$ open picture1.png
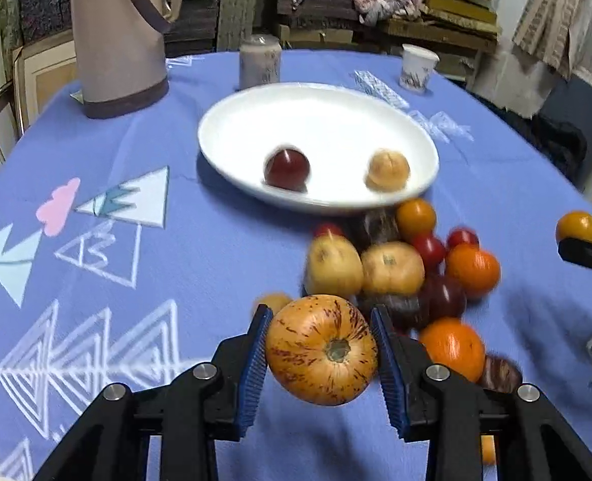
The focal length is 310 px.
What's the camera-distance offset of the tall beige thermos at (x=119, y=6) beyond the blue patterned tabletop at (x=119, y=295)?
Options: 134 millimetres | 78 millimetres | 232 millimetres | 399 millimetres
78 millimetres
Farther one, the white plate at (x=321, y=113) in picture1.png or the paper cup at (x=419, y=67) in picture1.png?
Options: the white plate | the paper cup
the paper cup
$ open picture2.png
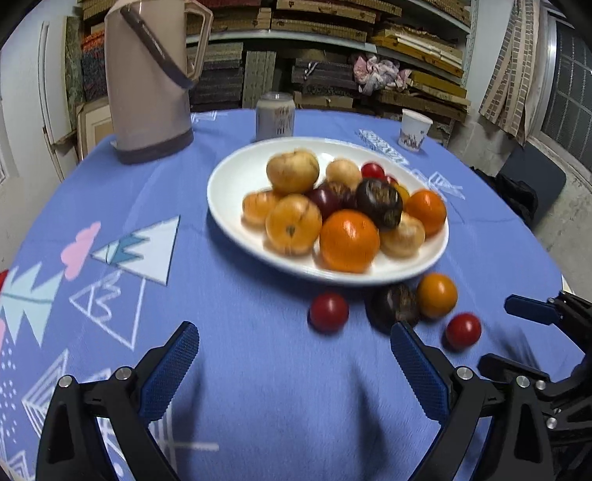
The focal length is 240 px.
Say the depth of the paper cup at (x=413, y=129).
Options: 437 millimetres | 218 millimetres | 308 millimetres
437 millimetres
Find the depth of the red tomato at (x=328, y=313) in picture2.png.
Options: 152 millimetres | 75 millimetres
152 millimetres
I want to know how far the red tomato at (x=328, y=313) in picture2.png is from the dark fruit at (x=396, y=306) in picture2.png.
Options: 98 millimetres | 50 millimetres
50 millimetres
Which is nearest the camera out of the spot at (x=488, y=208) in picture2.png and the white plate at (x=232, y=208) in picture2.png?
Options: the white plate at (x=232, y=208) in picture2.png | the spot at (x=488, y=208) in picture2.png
the white plate at (x=232, y=208) in picture2.png
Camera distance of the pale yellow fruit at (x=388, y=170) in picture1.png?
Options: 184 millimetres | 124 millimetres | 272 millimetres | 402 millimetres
272 millimetres
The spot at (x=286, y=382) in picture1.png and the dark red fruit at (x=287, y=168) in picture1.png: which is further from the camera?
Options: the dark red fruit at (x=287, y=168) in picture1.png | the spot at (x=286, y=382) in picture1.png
the dark red fruit at (x=287, y=168) in picture1.png
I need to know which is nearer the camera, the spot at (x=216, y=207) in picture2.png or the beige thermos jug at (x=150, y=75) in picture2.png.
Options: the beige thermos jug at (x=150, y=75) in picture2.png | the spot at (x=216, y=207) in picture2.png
the spot at (x=216, y=207) in picture2.png
